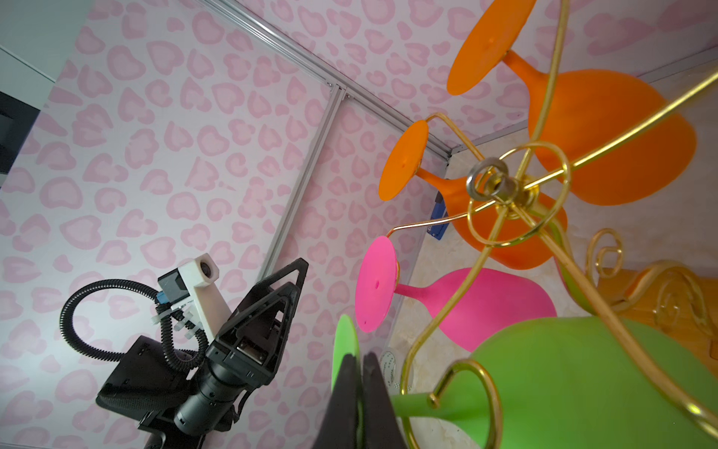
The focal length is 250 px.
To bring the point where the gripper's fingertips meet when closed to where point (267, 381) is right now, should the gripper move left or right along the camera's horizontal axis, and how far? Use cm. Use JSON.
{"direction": "left", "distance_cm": 8.5}

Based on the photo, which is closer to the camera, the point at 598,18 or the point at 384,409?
the point at 384,409

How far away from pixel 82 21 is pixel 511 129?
99.5cm

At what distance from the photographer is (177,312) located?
27.9 centimetres

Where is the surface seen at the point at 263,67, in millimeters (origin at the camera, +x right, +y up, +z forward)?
(-250, 396, 667)

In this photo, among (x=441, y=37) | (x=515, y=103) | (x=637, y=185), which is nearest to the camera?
(x=637, y=185)

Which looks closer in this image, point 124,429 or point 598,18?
point 598,18

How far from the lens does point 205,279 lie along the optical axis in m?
0.270

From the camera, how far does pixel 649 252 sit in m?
0.313

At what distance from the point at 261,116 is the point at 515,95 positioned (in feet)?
2.010

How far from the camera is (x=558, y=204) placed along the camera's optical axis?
0.357 ft

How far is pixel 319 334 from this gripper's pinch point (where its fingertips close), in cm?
70.6

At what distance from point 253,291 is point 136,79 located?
1.985 feet

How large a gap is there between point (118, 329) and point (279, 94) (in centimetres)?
66.7

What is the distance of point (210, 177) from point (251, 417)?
61.8cm

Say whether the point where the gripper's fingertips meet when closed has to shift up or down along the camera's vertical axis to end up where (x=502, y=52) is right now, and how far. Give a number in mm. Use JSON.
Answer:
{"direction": "up", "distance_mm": 149}

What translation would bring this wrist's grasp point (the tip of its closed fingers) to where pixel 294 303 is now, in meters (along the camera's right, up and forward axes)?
(-0.061, -0.022, 0.157)

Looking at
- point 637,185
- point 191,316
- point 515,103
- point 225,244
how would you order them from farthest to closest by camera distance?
point 225,244, point 515,103, point 191,316, point 637,185

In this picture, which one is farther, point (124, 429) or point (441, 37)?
point (124, 429)

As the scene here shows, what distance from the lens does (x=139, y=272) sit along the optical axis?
0.596 meters

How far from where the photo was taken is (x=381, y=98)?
0.740 meters

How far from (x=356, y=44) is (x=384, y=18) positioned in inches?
4.20

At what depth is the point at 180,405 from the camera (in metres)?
0.278

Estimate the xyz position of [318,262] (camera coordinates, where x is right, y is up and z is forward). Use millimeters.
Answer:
(-114, -101, 737)

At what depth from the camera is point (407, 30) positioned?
51.1cm

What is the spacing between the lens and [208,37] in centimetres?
62.3

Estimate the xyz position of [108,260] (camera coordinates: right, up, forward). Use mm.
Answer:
(-572, -74, 577)
